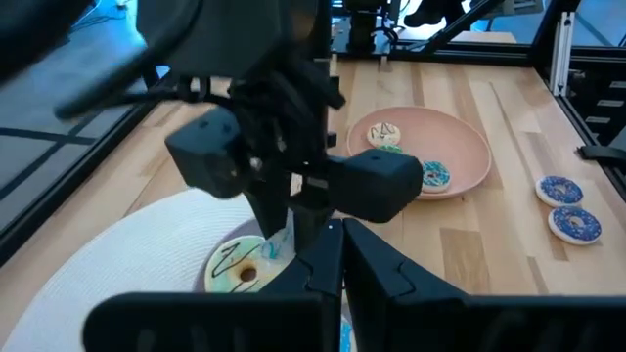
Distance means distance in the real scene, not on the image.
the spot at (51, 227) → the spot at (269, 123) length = 0.39 m
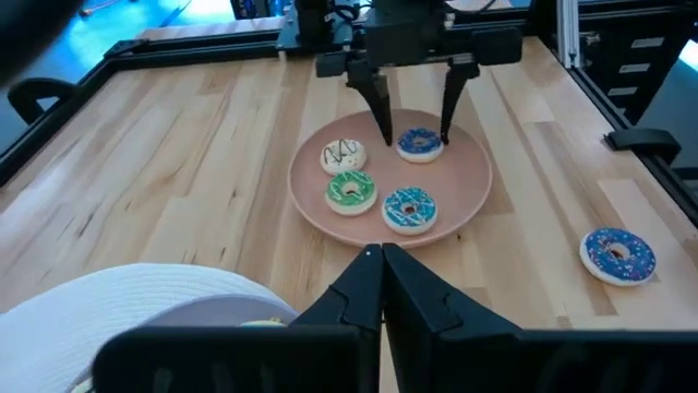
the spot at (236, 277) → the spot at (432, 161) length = 0.22 m
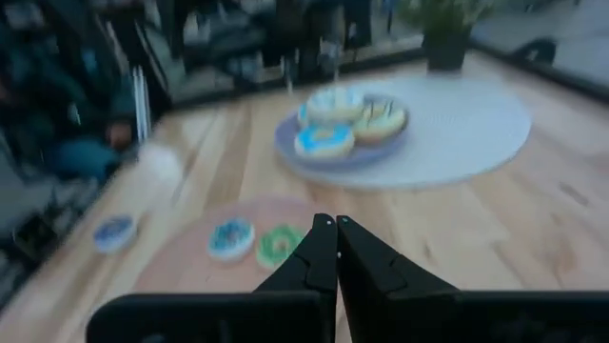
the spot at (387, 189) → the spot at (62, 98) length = 0.77 m
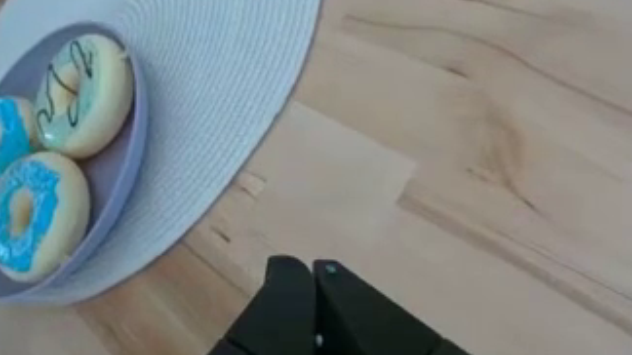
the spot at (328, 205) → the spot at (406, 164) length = 0.04 m
